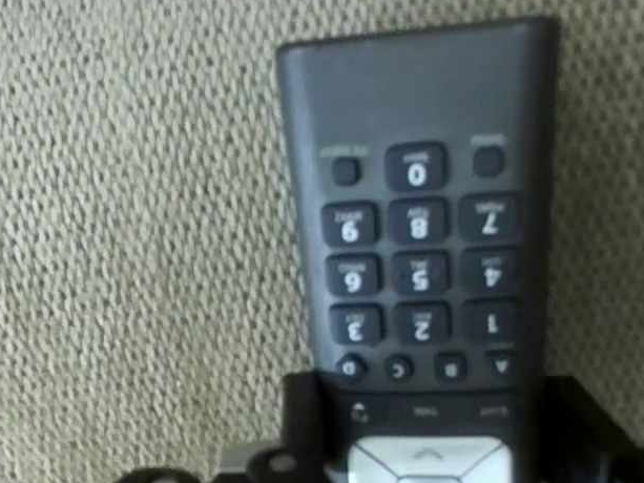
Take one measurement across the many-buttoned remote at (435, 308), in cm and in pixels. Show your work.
True size: about 4.3 cm
Edge pixels: (309, 316), (544, 302)
Size in pixels = sqrt((544 - 309)^2 + (316 - 302)^2) = 235 px
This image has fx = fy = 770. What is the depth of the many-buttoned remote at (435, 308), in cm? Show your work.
Depth = focal length * true size / size in pixels = 770 * 4.3 / 235 = 14.1 cm
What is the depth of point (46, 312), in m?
0.183
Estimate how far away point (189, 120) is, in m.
0.170
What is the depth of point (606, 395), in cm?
17.4
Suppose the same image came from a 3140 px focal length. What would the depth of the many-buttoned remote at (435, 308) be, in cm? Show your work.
Depth = focal length * true size / size in pixels = 3140 * 4.3 / 235 = 57.5 cm
